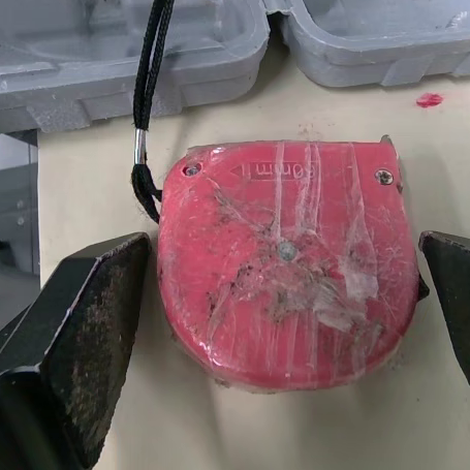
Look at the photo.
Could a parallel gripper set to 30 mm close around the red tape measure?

no

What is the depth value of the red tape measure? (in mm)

82 mm

